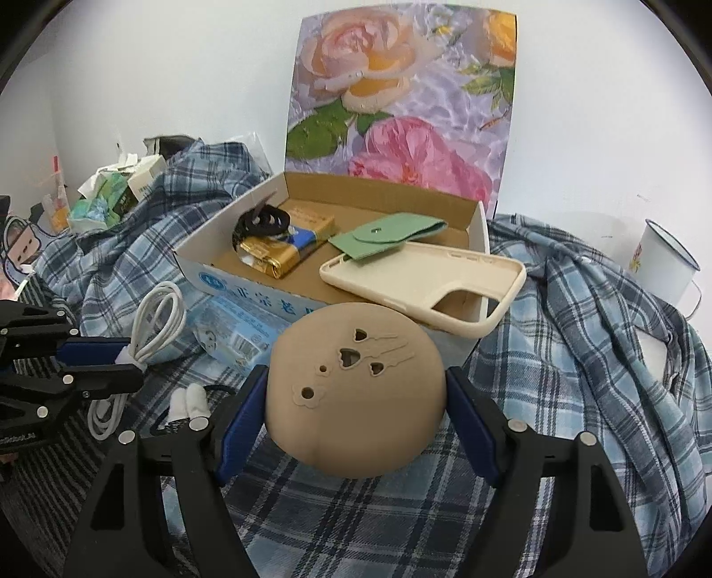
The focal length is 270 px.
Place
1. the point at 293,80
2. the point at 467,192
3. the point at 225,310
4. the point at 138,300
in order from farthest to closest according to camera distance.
the point at 293,80
the point at 467,192
the point at 138,300
the point at 225,310

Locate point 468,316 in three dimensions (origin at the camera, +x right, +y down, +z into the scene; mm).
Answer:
(65, 11, 148)

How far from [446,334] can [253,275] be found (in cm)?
16.9

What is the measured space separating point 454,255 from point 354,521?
0.18 metres

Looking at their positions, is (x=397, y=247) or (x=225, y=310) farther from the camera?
(x=397, y=247)

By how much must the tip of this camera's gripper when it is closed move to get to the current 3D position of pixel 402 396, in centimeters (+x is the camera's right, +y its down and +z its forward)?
(1.7, 0.1, -3.1)

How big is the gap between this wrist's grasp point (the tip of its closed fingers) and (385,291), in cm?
6.2

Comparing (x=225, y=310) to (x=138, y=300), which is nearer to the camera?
(x=225, y=310)

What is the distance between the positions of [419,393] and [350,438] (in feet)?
0.10

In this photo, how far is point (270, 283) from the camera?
0.22 meters

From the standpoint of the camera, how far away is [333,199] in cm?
31.0

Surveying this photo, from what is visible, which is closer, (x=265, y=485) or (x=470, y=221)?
(x=265, y=485)

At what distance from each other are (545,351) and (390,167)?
25.7 centimetres

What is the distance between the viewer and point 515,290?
0.13 meters

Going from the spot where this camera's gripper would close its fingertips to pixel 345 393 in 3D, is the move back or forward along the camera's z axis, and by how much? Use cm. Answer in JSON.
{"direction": "back", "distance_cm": 2.9}

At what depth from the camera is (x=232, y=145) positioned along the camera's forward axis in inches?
14.69

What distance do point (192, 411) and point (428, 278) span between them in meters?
0.17

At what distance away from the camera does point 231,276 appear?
0.17 m

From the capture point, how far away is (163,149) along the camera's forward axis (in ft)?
1.41

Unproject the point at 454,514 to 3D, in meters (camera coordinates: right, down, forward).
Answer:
(0.048, 0.106, 0.096)

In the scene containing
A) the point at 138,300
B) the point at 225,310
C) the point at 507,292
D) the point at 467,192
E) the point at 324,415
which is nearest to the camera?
the point at 324,415

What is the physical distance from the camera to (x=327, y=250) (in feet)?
0.82

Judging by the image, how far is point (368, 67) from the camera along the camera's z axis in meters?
0.25

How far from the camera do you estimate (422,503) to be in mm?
102

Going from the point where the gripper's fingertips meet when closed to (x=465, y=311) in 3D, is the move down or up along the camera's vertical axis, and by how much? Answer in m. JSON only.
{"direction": "up", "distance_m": 0.028}

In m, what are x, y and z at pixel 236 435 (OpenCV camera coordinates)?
(-0.037, 0.043, 0.072)

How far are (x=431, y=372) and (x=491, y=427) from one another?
1.48 inches
